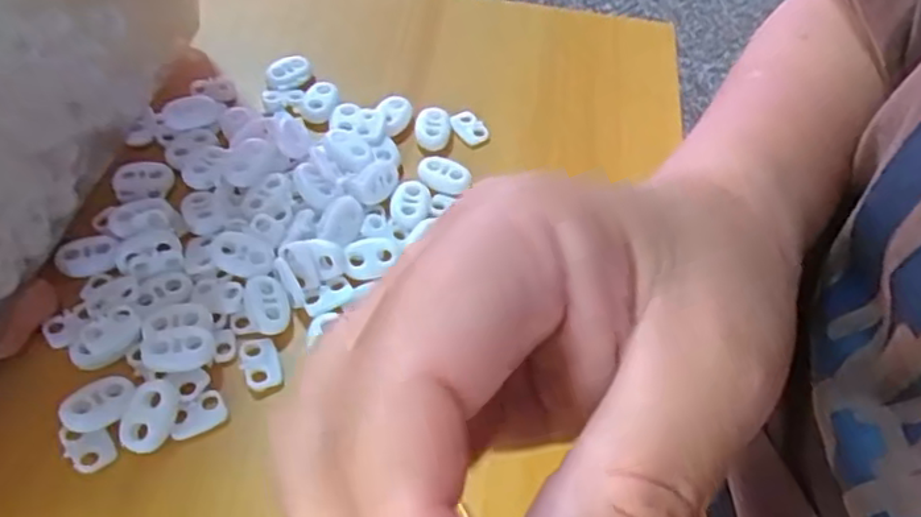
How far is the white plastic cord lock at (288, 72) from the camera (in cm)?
33.1
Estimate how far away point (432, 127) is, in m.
0.311
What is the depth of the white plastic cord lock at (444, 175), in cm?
30.0
